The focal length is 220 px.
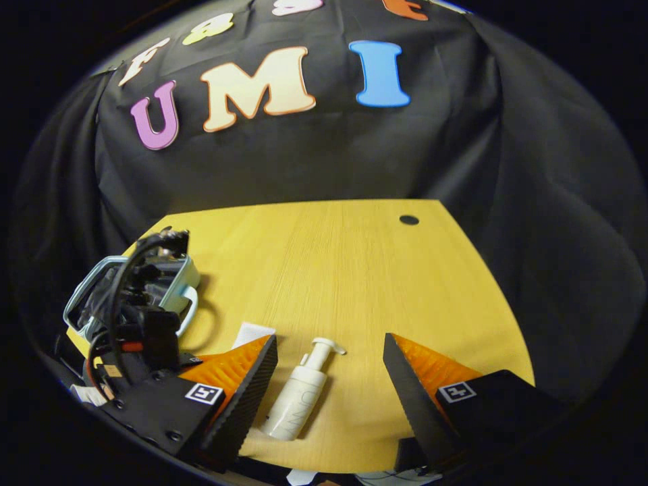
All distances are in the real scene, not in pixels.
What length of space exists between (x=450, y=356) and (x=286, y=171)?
0.69 metres

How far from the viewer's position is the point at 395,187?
68.3 cm

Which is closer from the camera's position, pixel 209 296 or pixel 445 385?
pixel 445 385

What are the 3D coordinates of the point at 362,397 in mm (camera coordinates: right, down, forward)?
(46, 214, 200)

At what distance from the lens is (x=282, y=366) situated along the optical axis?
0.25 meters

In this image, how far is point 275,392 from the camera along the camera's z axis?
215 mm

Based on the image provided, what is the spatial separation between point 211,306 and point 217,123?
0.62 meters

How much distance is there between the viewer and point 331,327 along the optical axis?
30.5 centimetres

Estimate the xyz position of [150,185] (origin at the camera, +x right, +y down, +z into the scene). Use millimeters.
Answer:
(-747, -289, 681)

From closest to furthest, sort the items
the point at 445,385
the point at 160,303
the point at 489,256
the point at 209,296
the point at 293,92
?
1. the point at 445,385
2. the point at 160,303
3. the point at 209,296
4. the point at 293,92
5. the point at 489,256

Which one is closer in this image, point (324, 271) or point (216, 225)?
point (324, 271)

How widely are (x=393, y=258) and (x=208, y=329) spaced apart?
39.0cm

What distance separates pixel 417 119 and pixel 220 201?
0.76 m

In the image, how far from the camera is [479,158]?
0.57 metres

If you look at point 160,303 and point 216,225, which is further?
point 216,225

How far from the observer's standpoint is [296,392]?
0.18 metres

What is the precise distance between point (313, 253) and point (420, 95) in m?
0.62

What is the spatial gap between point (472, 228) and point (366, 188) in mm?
499

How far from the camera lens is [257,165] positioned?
2.141 feet

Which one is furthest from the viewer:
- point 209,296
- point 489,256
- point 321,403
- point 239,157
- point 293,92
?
point 489,256

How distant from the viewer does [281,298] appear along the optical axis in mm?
370

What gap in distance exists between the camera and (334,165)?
652mm

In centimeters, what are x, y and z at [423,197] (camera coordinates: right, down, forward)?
(35.0, -18.5, 69.7)
